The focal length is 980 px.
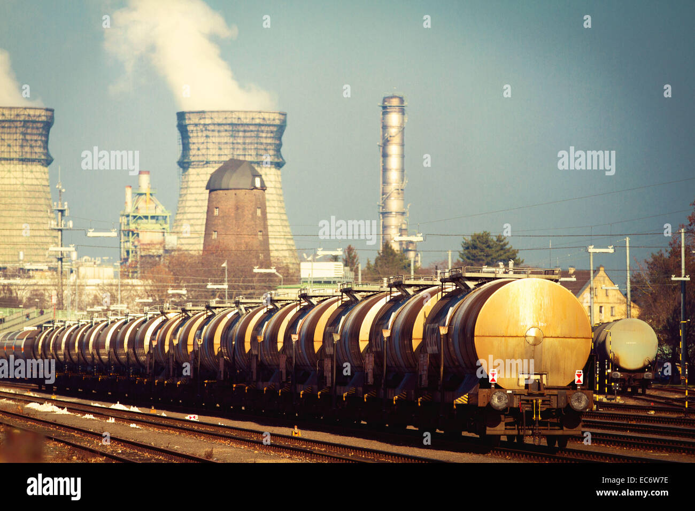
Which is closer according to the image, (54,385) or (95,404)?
(95,404)

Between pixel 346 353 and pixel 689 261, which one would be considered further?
pixel 689 261

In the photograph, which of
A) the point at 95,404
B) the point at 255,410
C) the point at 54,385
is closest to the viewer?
the point at 255,410

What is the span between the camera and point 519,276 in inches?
912

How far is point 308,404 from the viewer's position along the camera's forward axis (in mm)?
32625

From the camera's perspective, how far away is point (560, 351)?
21.7 m

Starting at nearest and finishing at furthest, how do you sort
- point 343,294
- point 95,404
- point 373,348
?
point 373,348 < point 343,294 < point 95,404

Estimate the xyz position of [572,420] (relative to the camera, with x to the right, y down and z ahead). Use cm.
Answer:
(503, 371, 2203)

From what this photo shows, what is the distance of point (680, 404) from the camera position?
3928cm

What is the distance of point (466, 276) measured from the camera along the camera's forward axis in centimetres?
2386

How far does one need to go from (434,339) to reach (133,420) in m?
16.3

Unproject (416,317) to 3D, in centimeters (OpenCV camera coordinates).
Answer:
(174, 158, 2498)

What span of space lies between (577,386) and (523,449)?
2.01m

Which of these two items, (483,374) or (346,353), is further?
(346,353)

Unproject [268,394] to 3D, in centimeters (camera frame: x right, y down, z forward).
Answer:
(-294, 513, 3638)

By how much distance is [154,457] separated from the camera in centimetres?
2308

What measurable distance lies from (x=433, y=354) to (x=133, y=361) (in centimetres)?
3154

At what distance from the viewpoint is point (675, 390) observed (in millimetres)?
48844

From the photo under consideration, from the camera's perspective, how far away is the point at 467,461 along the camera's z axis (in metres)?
20.7

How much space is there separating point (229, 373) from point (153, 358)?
991 cm

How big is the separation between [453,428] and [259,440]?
546 cm

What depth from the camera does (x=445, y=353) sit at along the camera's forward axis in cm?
2309
